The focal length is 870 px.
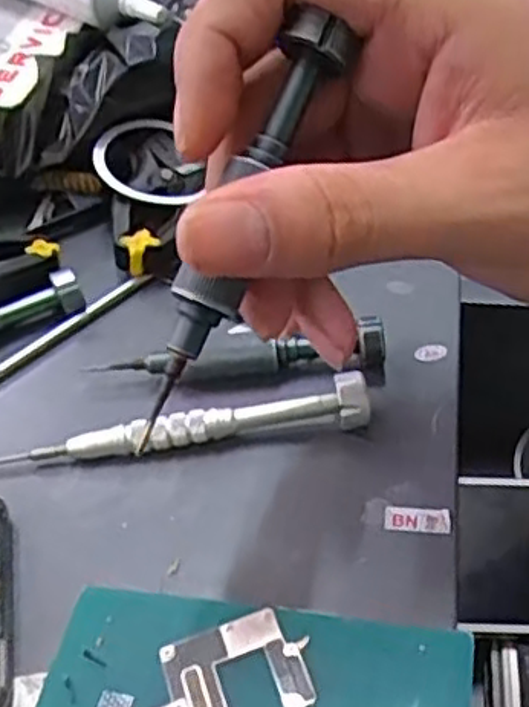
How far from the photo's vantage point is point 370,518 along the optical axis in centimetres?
27.1

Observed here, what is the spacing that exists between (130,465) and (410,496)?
0.305ft

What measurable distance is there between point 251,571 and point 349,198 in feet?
0.420

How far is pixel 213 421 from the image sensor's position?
292 millimetres

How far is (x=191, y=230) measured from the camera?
0.179m

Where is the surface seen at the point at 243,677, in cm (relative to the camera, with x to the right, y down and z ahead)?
(-0.5, 8.2, 22.2)

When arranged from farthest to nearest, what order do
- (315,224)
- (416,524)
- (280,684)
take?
(416,524) > (280,684) > (315,224)

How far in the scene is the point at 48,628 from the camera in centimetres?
25.7

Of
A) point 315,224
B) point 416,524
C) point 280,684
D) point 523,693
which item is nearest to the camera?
point 315,224

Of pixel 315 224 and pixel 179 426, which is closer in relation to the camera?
pixel 315 224

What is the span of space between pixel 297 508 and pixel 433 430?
0.053 m

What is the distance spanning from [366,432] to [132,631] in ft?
0.338

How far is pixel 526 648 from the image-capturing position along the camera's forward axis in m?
0.381

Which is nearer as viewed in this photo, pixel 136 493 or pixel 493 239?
pixel 493 239

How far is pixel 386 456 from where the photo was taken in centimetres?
28.6

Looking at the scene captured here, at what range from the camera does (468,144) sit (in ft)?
0.624

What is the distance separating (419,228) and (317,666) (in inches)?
4.52

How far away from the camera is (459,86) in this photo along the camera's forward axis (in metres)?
0.193

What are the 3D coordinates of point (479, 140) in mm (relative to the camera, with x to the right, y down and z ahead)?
(48, -48, 190)

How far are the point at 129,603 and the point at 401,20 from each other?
0.165m

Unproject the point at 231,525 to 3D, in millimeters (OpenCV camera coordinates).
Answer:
(-10, 54, 274)

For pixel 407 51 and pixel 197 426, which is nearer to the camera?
pixel 407 51

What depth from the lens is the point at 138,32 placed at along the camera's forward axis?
0.384 m
